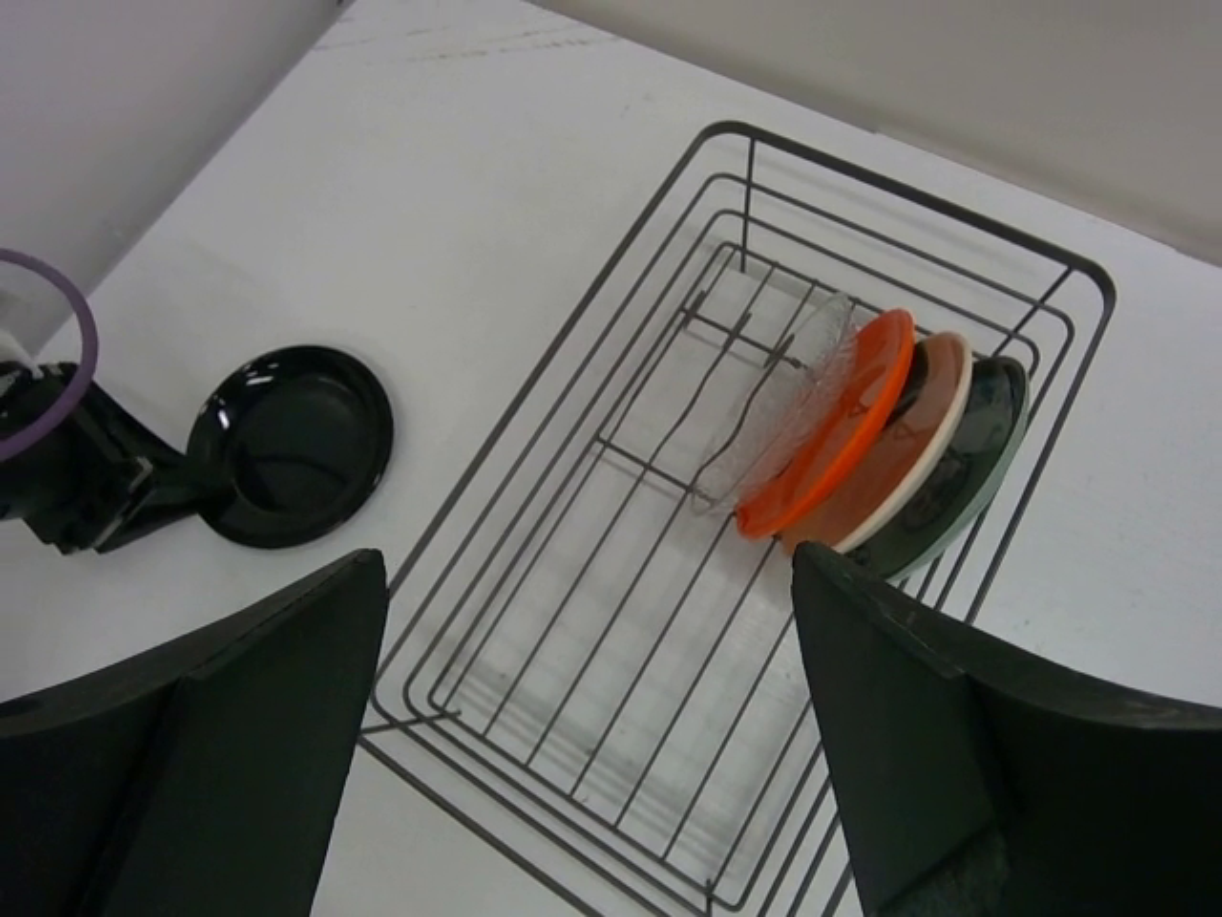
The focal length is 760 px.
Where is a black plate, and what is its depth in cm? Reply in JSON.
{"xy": [298, 428], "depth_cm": 53.0}
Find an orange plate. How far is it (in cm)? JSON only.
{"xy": [825, 459], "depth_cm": 37.2}
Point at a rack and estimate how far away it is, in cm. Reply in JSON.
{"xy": [592, 696], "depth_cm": 45.5}
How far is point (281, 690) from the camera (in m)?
0.101
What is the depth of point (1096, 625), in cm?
44.1
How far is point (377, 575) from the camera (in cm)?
14.2
